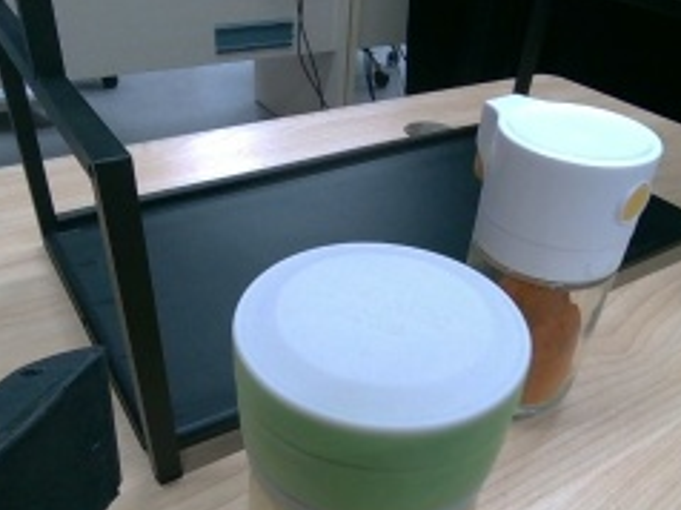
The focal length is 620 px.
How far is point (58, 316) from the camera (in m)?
0.344
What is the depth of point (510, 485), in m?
0.272
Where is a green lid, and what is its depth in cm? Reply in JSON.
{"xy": [384, 336], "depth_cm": 12.1}
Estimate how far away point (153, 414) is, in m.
0.237
